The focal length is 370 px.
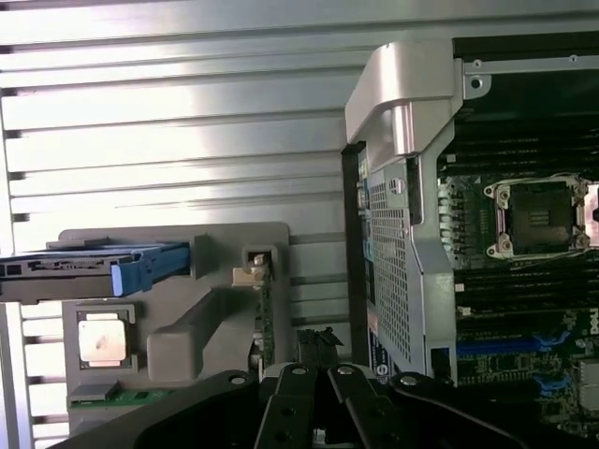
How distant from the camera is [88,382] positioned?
13.68 inches

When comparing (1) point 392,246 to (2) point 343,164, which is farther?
(2) point 343,164

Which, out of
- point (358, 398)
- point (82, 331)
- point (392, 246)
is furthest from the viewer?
point (82, 331)

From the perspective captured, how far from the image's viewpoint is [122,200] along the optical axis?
35.5cm

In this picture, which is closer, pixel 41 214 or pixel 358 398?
pixel 358 398

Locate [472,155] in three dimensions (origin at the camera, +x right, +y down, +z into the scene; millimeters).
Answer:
(158, -67, 335)

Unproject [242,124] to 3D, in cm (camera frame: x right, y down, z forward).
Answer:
(-5.4, -10.0, 35.3)

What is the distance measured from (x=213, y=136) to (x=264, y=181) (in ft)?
0.215

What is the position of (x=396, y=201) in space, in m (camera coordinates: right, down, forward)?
(0.054, -0.015, 0.203)

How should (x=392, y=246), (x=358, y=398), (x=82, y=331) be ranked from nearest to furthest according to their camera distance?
(x=358, y=398) < (x=392, y=246) < (x=82, y=331)

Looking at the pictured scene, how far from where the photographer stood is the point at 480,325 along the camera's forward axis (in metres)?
0.339

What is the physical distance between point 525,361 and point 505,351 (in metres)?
0.024

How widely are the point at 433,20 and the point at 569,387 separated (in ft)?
1.221

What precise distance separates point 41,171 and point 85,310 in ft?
0.466

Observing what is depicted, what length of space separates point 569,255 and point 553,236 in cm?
2.3

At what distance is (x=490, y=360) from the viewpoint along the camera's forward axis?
1.128 ft

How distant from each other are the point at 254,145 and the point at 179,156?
0.073 metres

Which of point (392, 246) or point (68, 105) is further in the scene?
point (68, 105)

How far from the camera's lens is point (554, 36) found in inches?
7.30

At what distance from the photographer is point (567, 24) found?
347 millimetres

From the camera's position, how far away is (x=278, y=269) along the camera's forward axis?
31.9 centimetres

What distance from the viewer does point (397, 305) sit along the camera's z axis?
0.788 feet

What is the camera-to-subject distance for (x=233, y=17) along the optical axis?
1.148 ft
